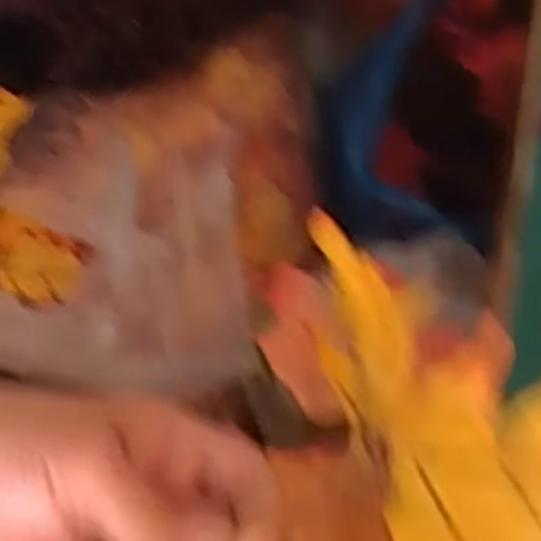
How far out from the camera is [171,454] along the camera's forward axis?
1.056 feet

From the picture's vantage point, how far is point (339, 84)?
3.768ft

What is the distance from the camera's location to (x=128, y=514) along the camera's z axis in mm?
298

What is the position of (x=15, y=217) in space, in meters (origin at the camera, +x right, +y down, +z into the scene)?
(-0.257, -0.054, 0.900)

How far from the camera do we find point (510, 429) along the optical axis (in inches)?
11.33

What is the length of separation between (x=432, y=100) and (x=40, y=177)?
440 millimetres

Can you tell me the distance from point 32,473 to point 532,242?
251 mm

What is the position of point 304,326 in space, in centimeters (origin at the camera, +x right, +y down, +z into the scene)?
(1.5, 2.3, 40.9)

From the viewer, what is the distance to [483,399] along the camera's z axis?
298 millimetres

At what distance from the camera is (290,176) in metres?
0.91

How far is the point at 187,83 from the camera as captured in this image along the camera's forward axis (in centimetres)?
99.9

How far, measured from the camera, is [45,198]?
35.75 inches

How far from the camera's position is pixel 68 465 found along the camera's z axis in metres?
0.30

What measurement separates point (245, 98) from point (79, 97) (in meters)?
0.20

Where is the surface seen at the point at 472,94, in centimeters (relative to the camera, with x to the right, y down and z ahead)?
(22.4, -19.6, 99.3)
